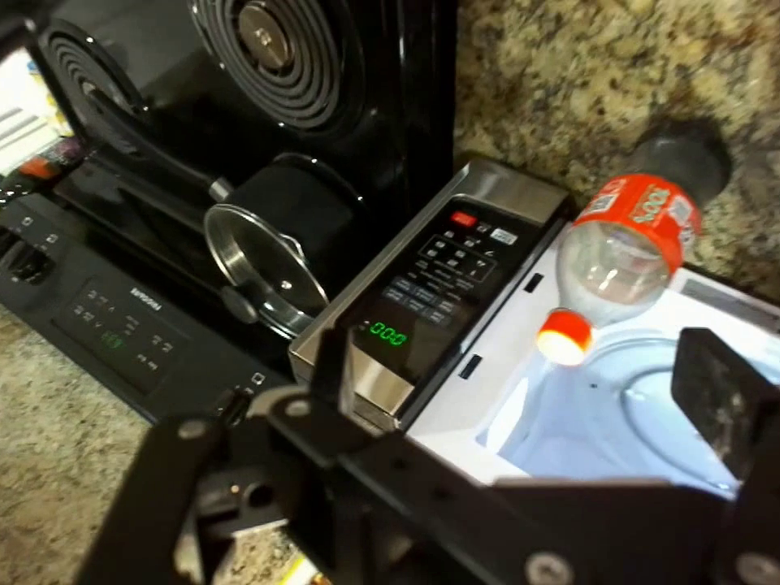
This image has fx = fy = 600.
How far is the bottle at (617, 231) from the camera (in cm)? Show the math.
Real size ≈ 7.1 cm
Opposite edges: (587, 206), (672, 275)
Size in pixels = √((672 − 587)² + (275 − 206)²) = 109 px
Distance = focal length × real size / size in pixels = 600 × 7.1 / 109 = 39.1 cm
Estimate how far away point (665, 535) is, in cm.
8.6
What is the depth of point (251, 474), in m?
0.111
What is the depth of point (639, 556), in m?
0.082
